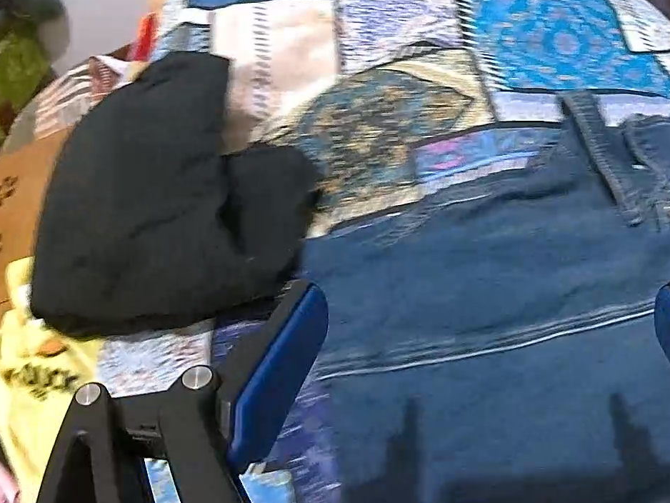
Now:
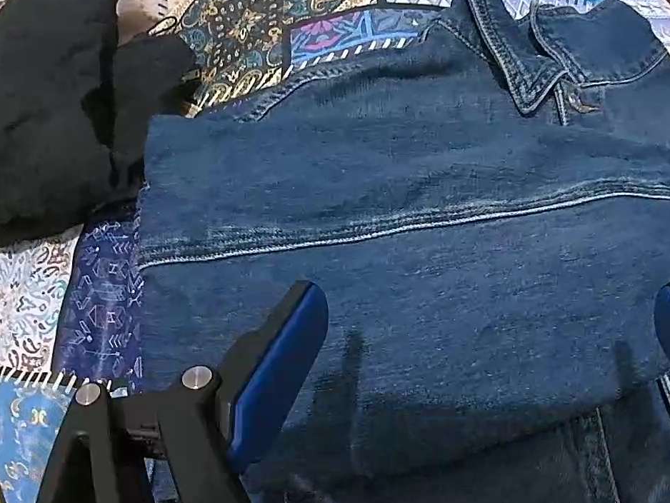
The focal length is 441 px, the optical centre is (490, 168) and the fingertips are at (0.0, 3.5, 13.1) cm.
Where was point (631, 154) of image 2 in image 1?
out of view
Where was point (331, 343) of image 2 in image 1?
[485, 435]
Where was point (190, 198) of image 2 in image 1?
[359, 315]
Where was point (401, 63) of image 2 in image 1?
[530, 187]
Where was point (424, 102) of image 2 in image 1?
[553, 221]
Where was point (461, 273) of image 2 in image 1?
[596, 371]
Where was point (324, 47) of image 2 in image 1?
[452, 167]
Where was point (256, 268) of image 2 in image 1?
[435, 375]
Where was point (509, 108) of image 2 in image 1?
[620, 221]
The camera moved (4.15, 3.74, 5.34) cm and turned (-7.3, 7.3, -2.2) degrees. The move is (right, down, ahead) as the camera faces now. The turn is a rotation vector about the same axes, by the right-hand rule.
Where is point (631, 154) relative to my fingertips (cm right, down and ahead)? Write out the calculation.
In image 1: out of view, so can't triangulate
Depth by eye ≈ 26.2 cm
Right of the camera ≈ 8.7 cm
Down from the camera ≈ -0.9 cm
From the fingertips = (right, down, depth) - fingertips = (8.7, -0.9, 26.2) - (0.0, 3.5, 13.1) = (8.7, -4.4, 13.1) cm
Between the fingers? no
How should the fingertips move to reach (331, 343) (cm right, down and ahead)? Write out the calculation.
In image 1: (485, 435)
Lens distortion: too large to triangulate
Depth by eye ≈ 14.7 cm
Right of the camera ≈ -5.9 cm
Down from the camera ≈ 6.5 cm
From the fingertips = (right, down, depth) - fingertips = (-5.9, 6.5, 14.7) - (0.0, 3.5, 13.1) = (-5.9, 3.0, 1.6) cm
Between the fingers? no
